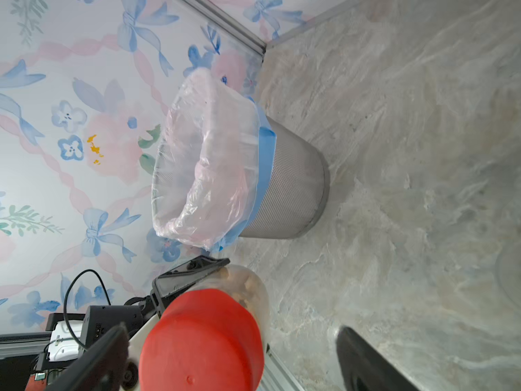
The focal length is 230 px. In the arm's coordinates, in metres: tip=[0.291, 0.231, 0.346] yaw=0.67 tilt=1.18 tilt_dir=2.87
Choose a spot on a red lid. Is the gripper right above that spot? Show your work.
Red lid: at (202, 350)
Where the gripper would land: (466, 319)
Gap right in the image ≈ -0.036 m
Gap up in the image ≈ -0.008 m
Image right, in the arm's axes = (cos(yaw), sin(yaw)) = (cos(0.67), sin(0.67)) = (0.784, 0.621)
Image up, in the arm's axes = (-sin(yaw), cos(yaw)) = (-0.621, 0.784)
Move = gap right × image right + gap up × image up = -0.036 × (0.784, 0.621) + (-0.008) × (-0.621, 0.784) = (-0.023, -0.029) m
Target = tip + move = (0.291, 0.231) + (-0.023, -0.029) = (0.268, 0.202) m
Length of the move = √((-0.023)² + (-0.029)²) = 0.037 m
Lined up (within 0.02 m)? 0.037 ≥ 0.02, so no
